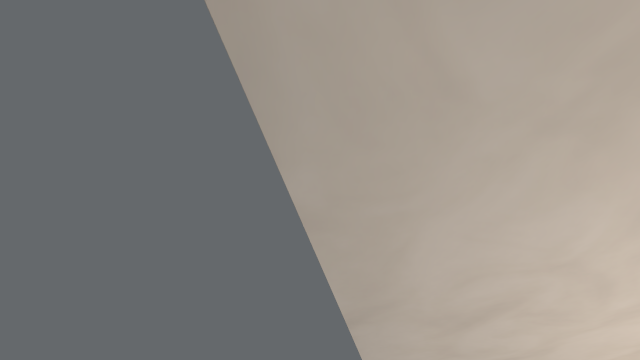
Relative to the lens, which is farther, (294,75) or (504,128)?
(504,128)

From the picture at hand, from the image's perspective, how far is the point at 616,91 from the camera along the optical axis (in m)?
0.49

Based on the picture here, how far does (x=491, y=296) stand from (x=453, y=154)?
66.9 cm

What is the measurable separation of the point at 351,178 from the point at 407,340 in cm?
97.0

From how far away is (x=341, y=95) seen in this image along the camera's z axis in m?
0.48

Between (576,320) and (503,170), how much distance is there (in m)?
0.98

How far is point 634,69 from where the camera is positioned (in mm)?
468

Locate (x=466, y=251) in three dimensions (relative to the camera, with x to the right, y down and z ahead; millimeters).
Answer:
(375, 183, 811)

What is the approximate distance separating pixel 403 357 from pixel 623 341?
0.94 metres

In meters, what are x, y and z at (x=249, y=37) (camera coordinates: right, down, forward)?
(-0.093, -0.188, 0.419)

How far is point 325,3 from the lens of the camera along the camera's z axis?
1.290ft

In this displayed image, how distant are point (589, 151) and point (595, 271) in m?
0.54

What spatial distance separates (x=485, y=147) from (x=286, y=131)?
0.35 m

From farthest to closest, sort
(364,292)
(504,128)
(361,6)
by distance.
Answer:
(364,292) > (504,128) > (361,6)

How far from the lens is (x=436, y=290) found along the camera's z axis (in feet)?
3.16

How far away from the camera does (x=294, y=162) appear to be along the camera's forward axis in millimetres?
578

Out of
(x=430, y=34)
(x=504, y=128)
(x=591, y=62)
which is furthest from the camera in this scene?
(x=504, y=128)

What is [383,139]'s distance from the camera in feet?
1.79

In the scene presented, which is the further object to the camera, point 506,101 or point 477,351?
point 477,351

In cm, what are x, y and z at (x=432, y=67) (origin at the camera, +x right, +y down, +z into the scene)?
(16.2, -16.2, 45.7)

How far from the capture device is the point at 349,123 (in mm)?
521

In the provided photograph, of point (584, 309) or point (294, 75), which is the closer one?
point (294, 75)

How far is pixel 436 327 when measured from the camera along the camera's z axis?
1.18 metres
